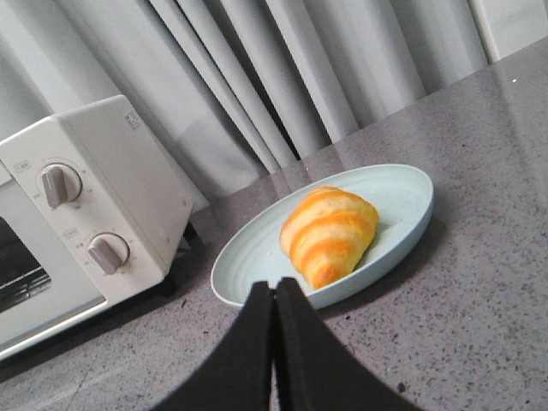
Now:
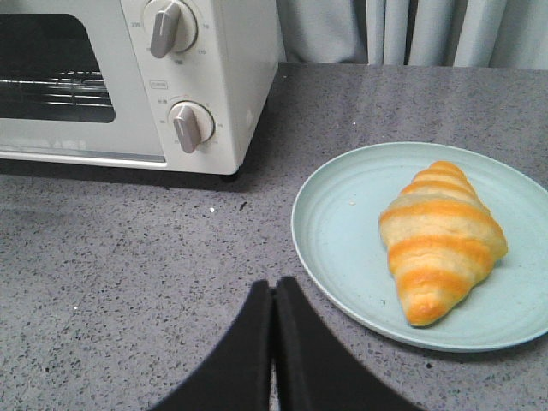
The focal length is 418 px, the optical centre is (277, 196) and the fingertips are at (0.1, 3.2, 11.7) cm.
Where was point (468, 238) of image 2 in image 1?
[333, 211]
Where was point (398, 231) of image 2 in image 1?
[288, 238]
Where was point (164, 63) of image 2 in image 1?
[68, 214]
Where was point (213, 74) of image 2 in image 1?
[106, 203]
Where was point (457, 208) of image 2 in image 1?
[316, 198]
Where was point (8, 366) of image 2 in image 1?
out of view
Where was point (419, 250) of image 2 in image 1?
[303, 239]
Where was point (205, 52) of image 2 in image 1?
[92, 190]
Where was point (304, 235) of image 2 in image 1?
[231, 291]
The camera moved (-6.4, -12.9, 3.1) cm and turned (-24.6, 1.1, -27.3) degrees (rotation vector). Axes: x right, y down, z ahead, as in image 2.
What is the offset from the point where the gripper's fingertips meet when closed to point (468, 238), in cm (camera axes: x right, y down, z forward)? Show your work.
Match in image 1: (333, 211)
Lens distortion: small
Without the rotation = (333, 211) rotated by (24.6, -1.1, 27.3) degrees = (359, 55)
Shift in y = 55 - 238 = -183 px
Pixels from centre = 55 - 196 = -141 px
Depth = (focal length * move down - pixels from centre * move ahead) / shift = (418 * (-12.9) - (-141) * 3.1) / (-183) = (-5392.2 - (-437.1)) / (-183) = -4955.1 / (-183) = 27.1 cm
Right of the camera = (x - centre x) * depth / focal length = (468 - 277) * 27.1 / 418 = 12.4 cm
Down from the camera = (y - centre y) * depth / focal length = (238 - 196) * 27.1 / 418 = 2.7 cm
Offset = (right, down, depth) - fingertips = (12.4, 2.7, 27.1) - (0.1, 3.2, 11.7) = (12.3, -0.5, 15.4) cm
Between the fingers? no
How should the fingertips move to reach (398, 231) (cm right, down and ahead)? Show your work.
Match in image 1: (288, 238)
Lens distortion: small
Without the rotation = (288, 238) rotated by (24.6, -1.1, 27.3) degrees = (303, 59)
Shift in y = 59 - 231 = -172 px
Pixels from centre = 59 - 196 = -137 px
Depth = (focal length * move down - pixels from centre * move ahead) / shift = (418 * (-12.9) - (-137) * 3.1) / (-172) = (-5392.2 - (-424.7)) / (-172) = -4967.5 / (-172) = 28.9 cm
Right of the camera = (x - centre x) * depth / focal length = (398 - 277) * 28.9 / 418 = 8.4 cm
Down from the camera = (y - centre y) * depth / focal length = (231 - 196) * 28.9 / 418 = 2.4 cm
Offset = (right, down, depth) - fingertips = (8.4, 2.4, 28.9) - (0.1, 3.2, 11.7) = (8.3, -0.8, 17.2) cm
Between the fingers? no
